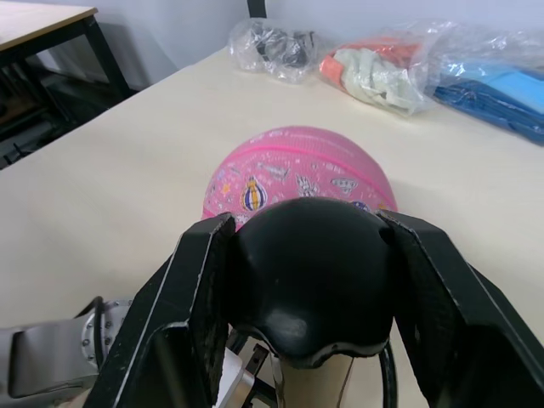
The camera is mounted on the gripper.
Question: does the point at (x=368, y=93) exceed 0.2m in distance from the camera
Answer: Yes

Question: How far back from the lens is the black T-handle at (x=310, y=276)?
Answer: ~0.071m

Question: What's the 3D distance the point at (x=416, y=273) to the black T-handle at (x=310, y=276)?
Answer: ~0.023m

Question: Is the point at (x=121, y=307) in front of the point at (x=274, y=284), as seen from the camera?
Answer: No

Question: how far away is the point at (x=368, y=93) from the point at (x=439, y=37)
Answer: ~0.156m

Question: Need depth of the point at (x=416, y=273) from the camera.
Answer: ~0.072m

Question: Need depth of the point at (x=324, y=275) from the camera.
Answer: ~0.071m

